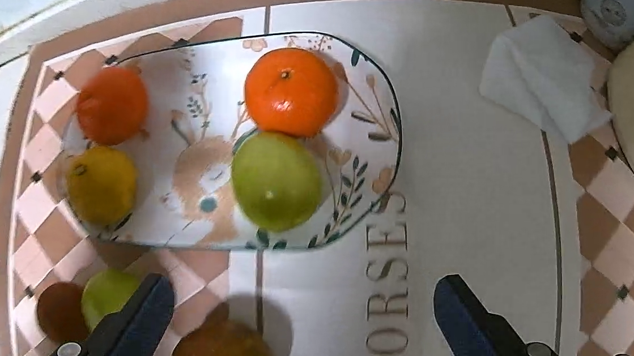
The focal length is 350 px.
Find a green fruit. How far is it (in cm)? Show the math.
Position in the image: (276, 180)
Endpoints: (252, 133), (299, 225)
Size in the image = √((299 - 252)² + (225 - 133)²) = 103 px
True size ≈ 6.2 cm
Depth = focal length × true size / size in the image = 350 × 6.2 / 103 = 21.1 cm
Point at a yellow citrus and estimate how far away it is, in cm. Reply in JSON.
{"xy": [101, 184], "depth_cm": 21.2}
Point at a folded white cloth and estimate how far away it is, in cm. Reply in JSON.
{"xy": [540, 76], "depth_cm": 22.8}
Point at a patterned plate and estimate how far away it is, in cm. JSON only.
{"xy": [361, 114], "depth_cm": 24.2}
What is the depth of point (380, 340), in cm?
21.8
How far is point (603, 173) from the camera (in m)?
0.215
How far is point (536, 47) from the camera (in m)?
0.236
